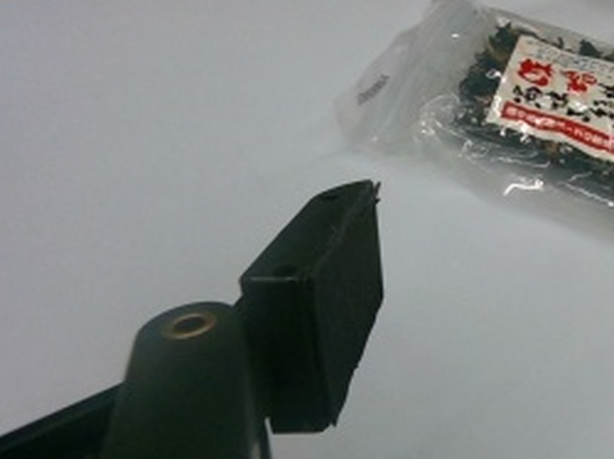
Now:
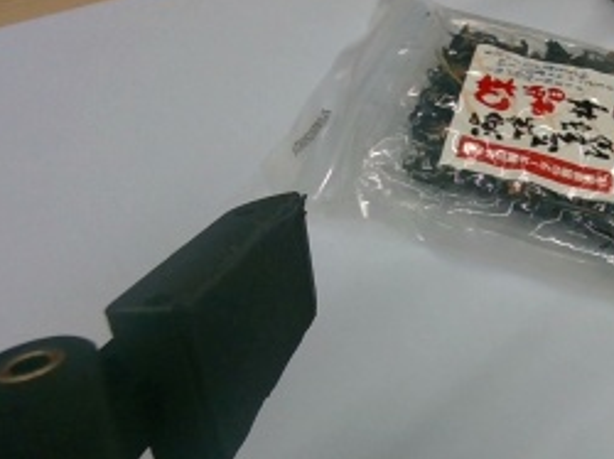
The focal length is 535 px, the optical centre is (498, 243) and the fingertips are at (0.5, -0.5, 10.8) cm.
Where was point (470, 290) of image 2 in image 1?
[508, 226]
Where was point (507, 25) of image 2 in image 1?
[546, 26]
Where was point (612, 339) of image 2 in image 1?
out of view
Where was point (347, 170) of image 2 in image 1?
[405, 119]
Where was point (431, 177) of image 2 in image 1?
[477, 131]
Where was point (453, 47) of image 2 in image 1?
[498, 37]
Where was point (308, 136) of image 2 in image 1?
[369, 92]
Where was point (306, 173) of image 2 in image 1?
[368, 119]
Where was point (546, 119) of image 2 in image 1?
[580, 96]
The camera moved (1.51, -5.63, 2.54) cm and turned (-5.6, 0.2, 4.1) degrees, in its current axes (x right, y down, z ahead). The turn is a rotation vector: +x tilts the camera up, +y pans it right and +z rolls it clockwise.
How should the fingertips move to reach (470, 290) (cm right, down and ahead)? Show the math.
Same point in image 1: (508, 226)
Lens distortion: small
Corrected for the turn = (508, 226) rotated by (5.6, -0.2, -4.1) degrees = (503, 173)
Shift in y = 173 - 290 = -117 px
Pixels from centre = 173 - 243 = -70 px
Depth = (focal length * move down - pixels from centre * move ahead) / shift = (535 * (-5.63) - (-70) * 2.54) / (-117) = (-3012.05 - (-177.8)) / (-117) = -2834.25 / (-117) = 24.2 cm
Right of the camera = (x - centre x) * depth / focal length = (470 - 498) * 24.2 / 535 = -1.3 cm
Down from the camera = (y - centre y) * depth / focal length = (290 - 243) * 24.2 / 535 = 2.1 cm
From the fingertips = (right, down, depth) - fingertips = (-1.3, 2.1, 24.2) - (0.5, -0.5, 10.8) = (-1.8, 2.6, 13.4) cm
Between the fingers? no
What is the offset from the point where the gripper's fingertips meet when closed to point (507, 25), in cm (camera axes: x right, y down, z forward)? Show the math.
Same point in image 1: (546, 26)
Lens distortion: small
Corrected for the turn = (546, 26) rotated by (5.6, -0.2, -4.1) degrees = (528, -41)
Shift in y = -41 - 25 = -66 px
Pixels from centre = -41 - 243 = -284 px
Depth = (focal length * move down - pixels from centre * move ahead) / shift = (535 * (-5.63) - (-284) * 2.54) / (-66) = (-3012.05 - (-721.36)) / (-66) = -2290.69 / (-66) = 34.7 cm
Right of the camera = (x - centre x) * depth / focal length = (507 - 498) * 34.7 / 535 = 0.6 cm
Down from the camera = (y - centre y) * depth / focal length = (25 - 243) * 34.7 / 535 = -14.1 cm
From the fingertips = (right, down, depth) - fingertips = (0.6, -14.1, 34.7) - (0.5, -0.5, 10.8) = (0.1, -13.6, 23.9) cm
Between the fingers? no
